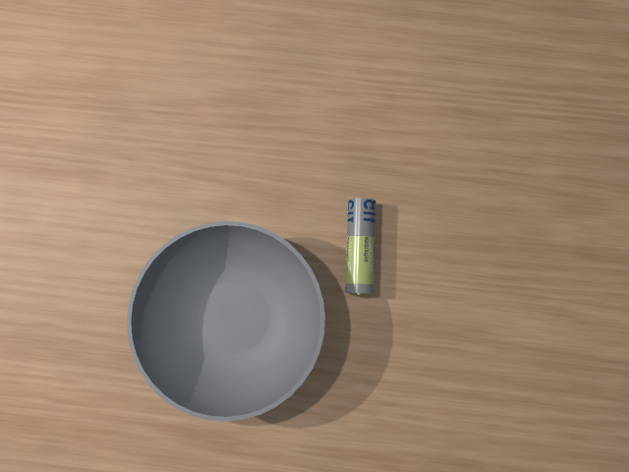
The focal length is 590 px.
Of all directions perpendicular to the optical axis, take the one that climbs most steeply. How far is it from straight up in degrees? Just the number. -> 84
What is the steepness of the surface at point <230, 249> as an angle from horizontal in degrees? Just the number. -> 46
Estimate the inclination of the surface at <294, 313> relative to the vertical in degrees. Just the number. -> 49
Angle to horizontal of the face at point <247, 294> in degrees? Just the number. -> 0
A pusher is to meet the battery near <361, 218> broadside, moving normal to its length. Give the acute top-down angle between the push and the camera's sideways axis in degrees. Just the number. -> 1
